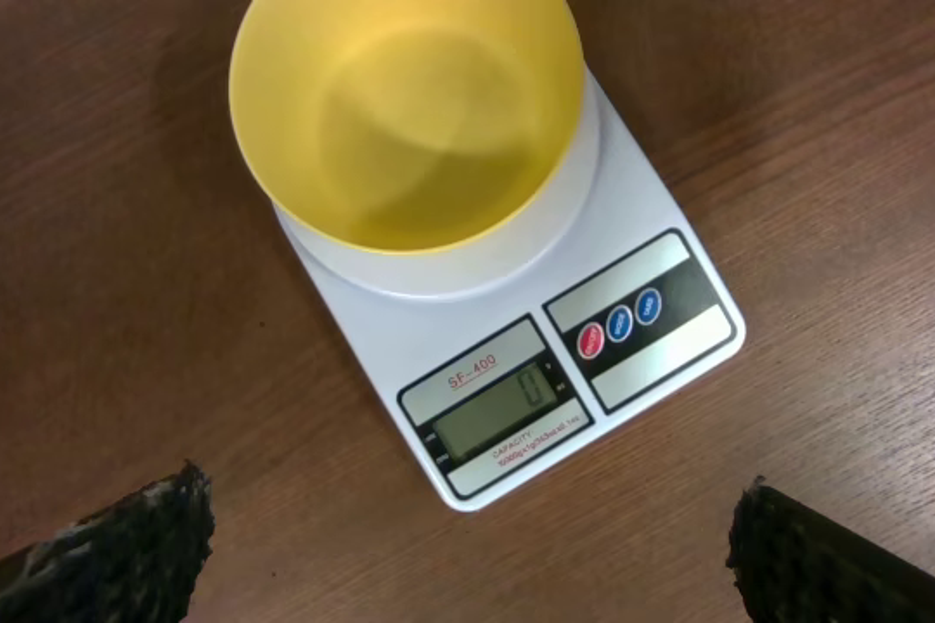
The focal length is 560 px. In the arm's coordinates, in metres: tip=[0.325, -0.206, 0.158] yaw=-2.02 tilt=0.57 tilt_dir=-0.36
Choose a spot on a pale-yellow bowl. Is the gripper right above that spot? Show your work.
Pale-yellow bowl: pixel (406, 122)
Spot straight below the gripper: (496, 430)
Gap right in the picture ≈ -0.037 m
Gap up in the picture ≈ 0.127 m
Picture right, in the arm's axes = (cos(yaw), sin(yaw)) = (cos(-2.02), sin(-2.02)) = (-0.434, -0.901)
Picture up, in the arm's axes = (-sin(yaw), cos(yaw)) = (0.901, -0.434)
Move = gap right × picture right + gap up × picture up = -0.037 × (-0.434, -0.901) + 0.127 × (0.901, -0.434) = (0.130, -0.022) m
Goal = tip + move = (0.325, -0.206) + (0.130, -0.022) = (0.455, -0.228) m
Length of the move = √(0.130² + (-0.022)²) = 0.132 m
Lined up (within 0.02 m)? 0.132 ≥ 0.02, so no
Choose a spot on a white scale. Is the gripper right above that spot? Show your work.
White scale: pixel (662, 371)
Spot straight below the gripper: (496, 430)
Gap right in the picture ≈ 0.072 m
Gap up in the picture ≈ 0.026 m
Picture right, in the arm's axes = (cos(yaw), sin(yaw)) = (cos(-2.02), sin(-2.02)) = (-0.434, -0.901)
Picture up, in the arm's axes = (-sin(yaw), cos(yaw)) = (0.901, -0.434)
Move = gap right × picture right + gap up × picture up = 0.072 × (-0.434, -0.901) + 0.026 × (0.901, -0.434) = (-0.008, -0.076) m
Goal = tip + move = (0.325, -0.206) + (-0.008, -0.076) = (0.317, -0.282) m
Length of the move = √((-0.008)² + (-0.076)²) = 0.076 m
Lined up (within 0.02 m)? 0.076 ≥ 0.02, so no
